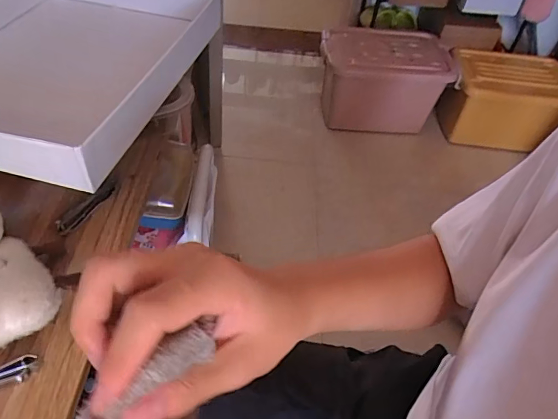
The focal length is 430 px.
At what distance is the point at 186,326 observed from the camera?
0.184 m

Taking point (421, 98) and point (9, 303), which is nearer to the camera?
point (9, 303)

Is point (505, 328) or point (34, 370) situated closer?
point (34, 370)

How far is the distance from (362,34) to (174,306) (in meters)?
1.691

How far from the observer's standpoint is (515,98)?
5.281 feet

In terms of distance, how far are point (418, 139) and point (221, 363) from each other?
1684 mm

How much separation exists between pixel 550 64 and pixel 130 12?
69.69 inches

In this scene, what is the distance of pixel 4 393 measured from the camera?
10.27 inches

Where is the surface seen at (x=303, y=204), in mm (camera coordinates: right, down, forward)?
(81, -19, 1467)

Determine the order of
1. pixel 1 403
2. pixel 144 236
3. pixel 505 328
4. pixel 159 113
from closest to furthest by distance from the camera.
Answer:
pixel 1 403, pixel 505 328, pixel 159 113, pixel 144 236

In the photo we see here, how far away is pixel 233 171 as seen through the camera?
4.676ft

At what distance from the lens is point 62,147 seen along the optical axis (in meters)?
0.284

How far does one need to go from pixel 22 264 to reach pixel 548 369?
0.352 meters

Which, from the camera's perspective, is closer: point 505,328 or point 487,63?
point 505,328

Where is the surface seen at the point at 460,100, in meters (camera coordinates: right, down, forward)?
(0.694, -0.423, 1.677)

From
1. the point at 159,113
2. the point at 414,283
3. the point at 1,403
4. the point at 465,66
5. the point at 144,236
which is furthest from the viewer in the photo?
the point at 465,66

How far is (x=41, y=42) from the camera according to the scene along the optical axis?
0.436m

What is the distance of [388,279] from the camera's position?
1.114 ft

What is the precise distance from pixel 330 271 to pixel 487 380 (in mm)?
140

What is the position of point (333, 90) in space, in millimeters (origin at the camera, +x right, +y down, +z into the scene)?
(187, -418, 1504)

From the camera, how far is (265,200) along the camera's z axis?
4.674 feet

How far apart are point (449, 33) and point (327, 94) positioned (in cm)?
63.9

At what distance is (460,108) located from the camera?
1.686 m
